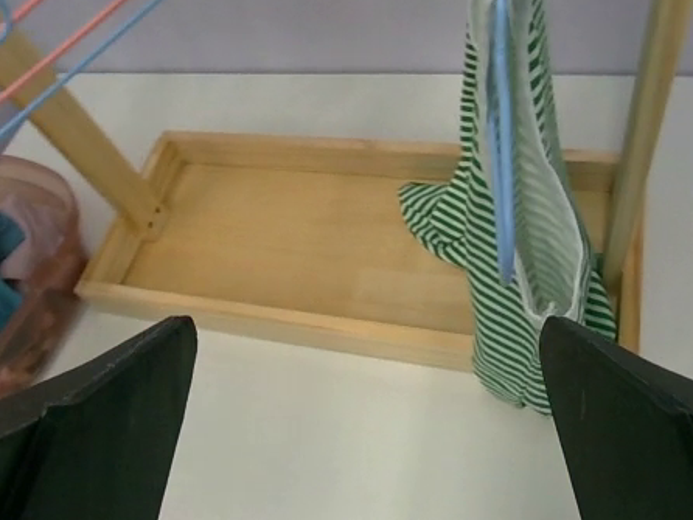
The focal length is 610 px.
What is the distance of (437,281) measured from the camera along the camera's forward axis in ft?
2.038

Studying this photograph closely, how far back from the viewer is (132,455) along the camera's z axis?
115 millimetres

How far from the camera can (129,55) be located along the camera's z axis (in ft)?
3.045

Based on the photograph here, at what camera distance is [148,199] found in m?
0.724

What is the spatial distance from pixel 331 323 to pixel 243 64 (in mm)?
478

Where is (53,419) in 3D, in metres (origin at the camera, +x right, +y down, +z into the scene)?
(-0.042, 0.023, 0.088)

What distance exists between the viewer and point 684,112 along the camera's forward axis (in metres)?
0.668

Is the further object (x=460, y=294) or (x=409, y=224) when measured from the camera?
(x=409, y=224)

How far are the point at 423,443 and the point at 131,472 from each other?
18.08 inches

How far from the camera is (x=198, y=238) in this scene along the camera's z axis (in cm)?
73.1

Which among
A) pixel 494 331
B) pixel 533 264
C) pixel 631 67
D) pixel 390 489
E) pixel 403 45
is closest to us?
pixel 533 264

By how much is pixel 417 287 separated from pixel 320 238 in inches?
5.15

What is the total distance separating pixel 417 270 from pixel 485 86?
41.9cm

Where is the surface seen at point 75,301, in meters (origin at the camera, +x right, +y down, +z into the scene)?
(-0.308, 0.047, 0.702)

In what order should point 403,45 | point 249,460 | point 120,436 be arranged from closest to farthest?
point 120,436
point 249,460
point 403,45

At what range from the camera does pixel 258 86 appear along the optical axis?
866 mm

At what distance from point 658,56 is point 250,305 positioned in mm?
417

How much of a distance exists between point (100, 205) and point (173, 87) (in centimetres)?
22.8

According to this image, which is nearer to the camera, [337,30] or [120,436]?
[120,436]

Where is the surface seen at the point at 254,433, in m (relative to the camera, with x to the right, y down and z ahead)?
(-0.088, 0.166, 0.586)

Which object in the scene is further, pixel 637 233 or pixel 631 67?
pixel 631 67

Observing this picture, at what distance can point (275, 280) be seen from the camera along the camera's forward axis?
0.671 meters

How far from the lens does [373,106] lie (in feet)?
2.586
